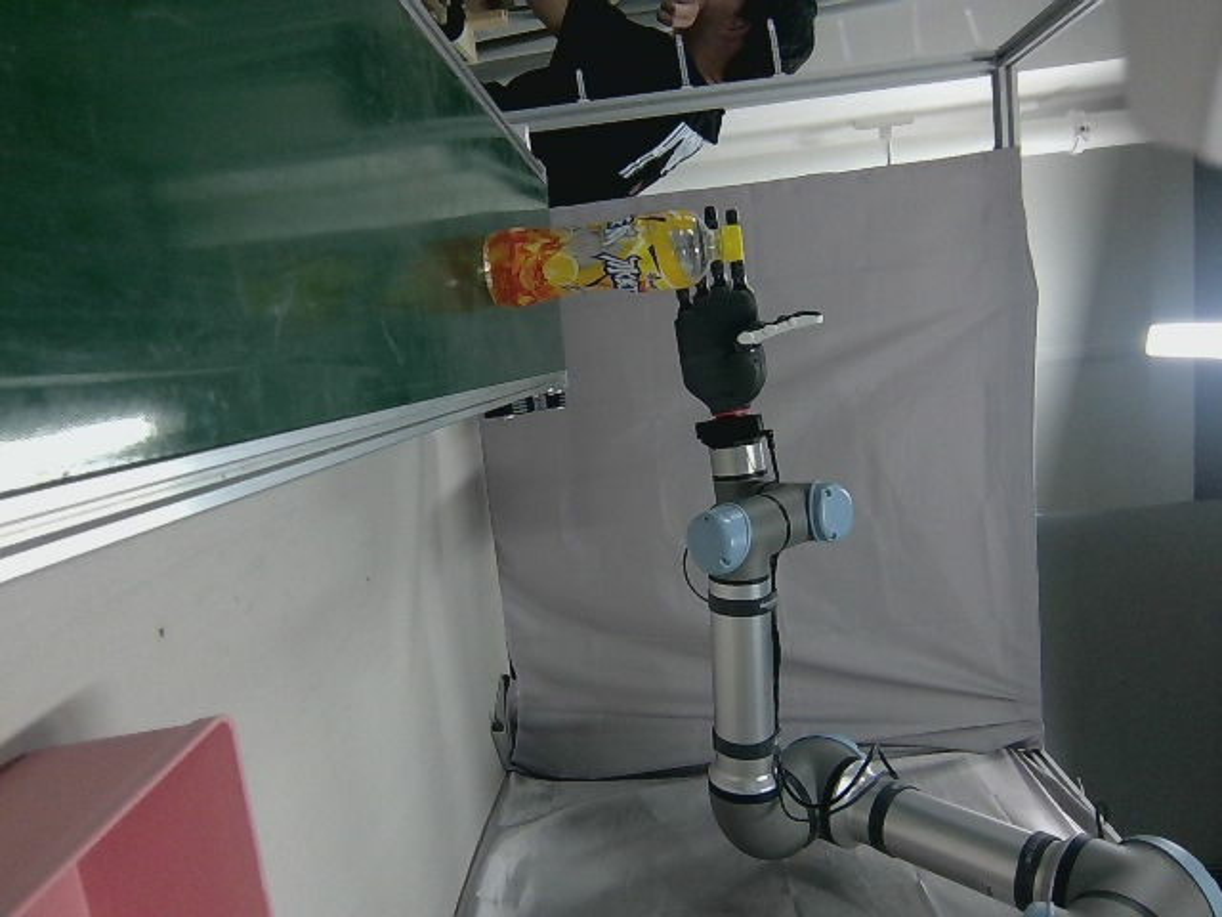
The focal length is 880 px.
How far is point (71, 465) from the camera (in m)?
0.213
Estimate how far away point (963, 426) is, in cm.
145.4
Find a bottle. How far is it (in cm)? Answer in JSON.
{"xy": [669, 249], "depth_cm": 81.5}
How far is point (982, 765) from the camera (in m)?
1.494
